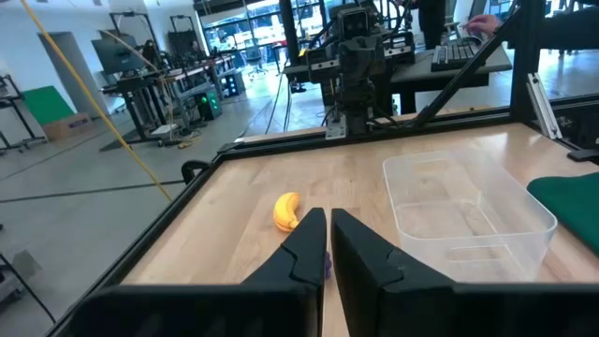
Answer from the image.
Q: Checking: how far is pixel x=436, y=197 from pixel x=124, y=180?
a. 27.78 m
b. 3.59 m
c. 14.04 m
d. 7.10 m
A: b.
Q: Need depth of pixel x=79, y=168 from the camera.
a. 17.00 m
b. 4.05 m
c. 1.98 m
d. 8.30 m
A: b.
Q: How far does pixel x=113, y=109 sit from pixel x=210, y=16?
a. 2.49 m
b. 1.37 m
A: a.
